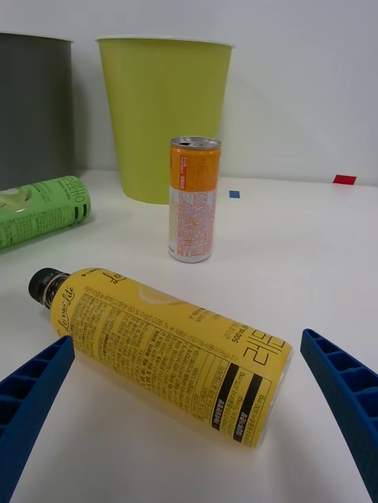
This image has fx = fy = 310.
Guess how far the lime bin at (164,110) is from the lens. 42.5 cm
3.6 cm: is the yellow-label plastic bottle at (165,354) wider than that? yep
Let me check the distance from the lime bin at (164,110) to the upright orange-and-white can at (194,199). 18.3 cm
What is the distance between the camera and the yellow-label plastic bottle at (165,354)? 18.0 cm
